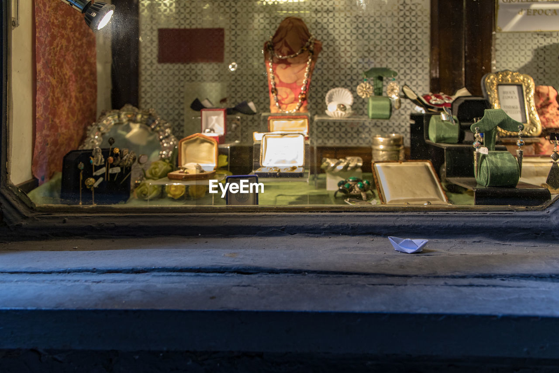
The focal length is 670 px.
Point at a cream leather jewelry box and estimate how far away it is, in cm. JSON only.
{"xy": [408, 183], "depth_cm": 133.7}
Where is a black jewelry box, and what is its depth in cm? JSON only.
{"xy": [101, 189], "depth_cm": 134.4}
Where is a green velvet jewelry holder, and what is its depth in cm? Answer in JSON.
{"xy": [493, 158], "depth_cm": 130.2}
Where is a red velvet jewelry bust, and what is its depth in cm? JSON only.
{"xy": [291, 65], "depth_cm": 141.3}
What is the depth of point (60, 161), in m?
1.33
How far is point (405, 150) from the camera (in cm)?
135.1
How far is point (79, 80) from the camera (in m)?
1.33
